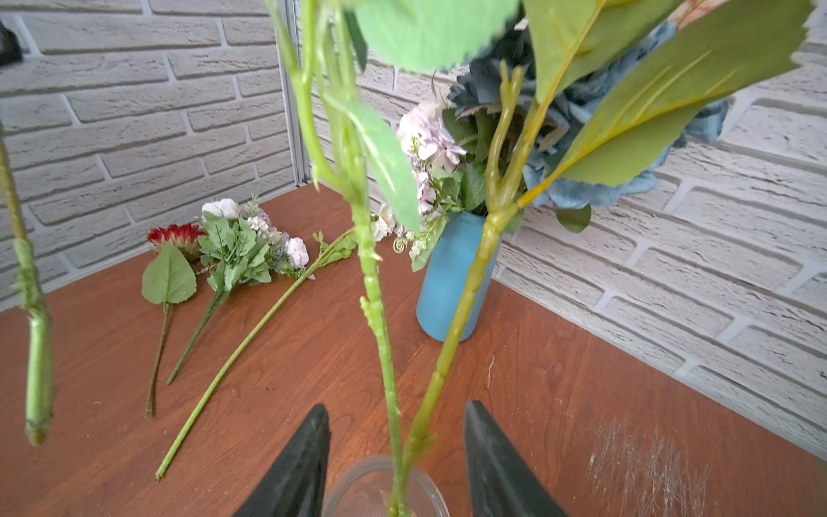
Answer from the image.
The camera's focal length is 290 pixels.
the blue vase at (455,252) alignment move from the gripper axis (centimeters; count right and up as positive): (8, -8)
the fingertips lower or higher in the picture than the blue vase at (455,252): lower
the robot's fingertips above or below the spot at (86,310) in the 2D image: below
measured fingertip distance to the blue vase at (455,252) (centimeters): 28
